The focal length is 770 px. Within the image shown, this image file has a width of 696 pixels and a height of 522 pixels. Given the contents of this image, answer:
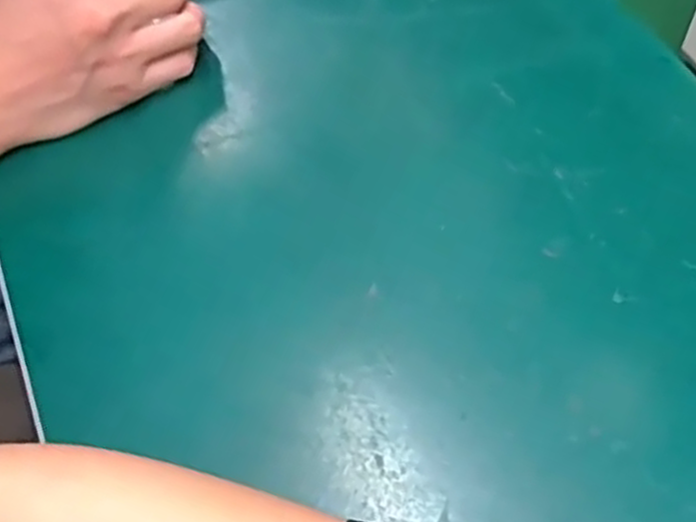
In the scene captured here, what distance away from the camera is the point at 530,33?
536 millimetres

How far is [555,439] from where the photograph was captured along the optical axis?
357 millimetres

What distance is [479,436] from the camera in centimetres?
36.3

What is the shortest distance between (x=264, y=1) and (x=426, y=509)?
0.386 metres

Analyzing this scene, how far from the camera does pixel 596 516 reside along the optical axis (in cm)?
33.0

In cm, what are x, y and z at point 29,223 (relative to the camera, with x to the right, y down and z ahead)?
(-18.1, -2.0, 47.2)

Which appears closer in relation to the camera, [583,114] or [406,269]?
[406,269]

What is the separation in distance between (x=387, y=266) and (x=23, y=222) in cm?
21.5

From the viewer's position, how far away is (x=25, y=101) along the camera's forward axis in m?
0.471

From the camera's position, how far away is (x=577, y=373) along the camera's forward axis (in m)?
0.378

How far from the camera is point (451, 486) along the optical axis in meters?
0.348

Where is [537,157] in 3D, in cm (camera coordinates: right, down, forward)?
(11.7, -6.3, 46.3)

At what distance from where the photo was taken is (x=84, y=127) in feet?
1.641

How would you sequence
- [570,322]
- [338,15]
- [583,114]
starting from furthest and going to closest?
[338,15] → [583,114] → [570,322]

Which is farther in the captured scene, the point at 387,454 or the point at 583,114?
the point at 583,114

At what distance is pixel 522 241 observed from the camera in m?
0.430

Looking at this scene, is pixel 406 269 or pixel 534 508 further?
pixel 406 269

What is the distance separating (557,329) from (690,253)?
92 millimetres

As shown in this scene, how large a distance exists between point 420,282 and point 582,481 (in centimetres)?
13.8

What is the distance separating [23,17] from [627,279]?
0.368m

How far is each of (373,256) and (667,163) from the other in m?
0.192

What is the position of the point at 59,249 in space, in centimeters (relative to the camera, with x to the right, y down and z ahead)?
(-16.1, -0.5, 46.1)

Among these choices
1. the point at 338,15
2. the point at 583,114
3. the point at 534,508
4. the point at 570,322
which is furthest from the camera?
the point at 338,15
